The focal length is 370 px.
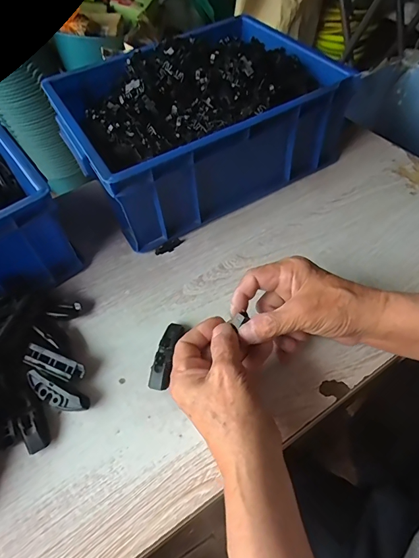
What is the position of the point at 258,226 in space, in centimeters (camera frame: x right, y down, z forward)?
(6.5, -6.9, 48.6)

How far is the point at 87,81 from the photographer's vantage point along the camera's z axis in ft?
1.697

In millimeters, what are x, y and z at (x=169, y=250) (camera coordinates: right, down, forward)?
(-51, -37, 477)

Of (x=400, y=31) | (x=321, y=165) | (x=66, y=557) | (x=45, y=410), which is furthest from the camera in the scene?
(x=400, y=31)

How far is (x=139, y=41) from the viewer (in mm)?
1296

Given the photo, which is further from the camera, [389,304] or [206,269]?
[206,269]

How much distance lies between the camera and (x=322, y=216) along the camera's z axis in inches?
19.19

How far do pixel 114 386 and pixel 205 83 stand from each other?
1.227 ft

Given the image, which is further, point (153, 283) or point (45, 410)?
point (153, 283)

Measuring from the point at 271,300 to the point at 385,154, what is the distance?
1.114 feet

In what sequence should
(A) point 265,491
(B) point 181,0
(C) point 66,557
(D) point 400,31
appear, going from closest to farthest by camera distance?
1. (A) point 265,491
2. (C) point 66,557
3. (D) point 400,31
4. (B) point 181,0

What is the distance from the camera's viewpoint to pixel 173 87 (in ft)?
1.550

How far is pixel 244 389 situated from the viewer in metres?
0.279

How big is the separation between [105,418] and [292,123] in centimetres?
39.3

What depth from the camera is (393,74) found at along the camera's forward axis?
774 mm

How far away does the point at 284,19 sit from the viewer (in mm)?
1417

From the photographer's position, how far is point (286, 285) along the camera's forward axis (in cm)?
34.5

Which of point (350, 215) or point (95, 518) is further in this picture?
point (350, 215)

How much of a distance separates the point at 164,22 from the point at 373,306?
6.928 feet

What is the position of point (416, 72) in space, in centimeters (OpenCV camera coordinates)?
(43.8, -43.9, 78.3)

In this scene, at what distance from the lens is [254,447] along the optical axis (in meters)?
0.263

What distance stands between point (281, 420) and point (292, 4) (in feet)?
5.201

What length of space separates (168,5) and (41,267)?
196.9cm
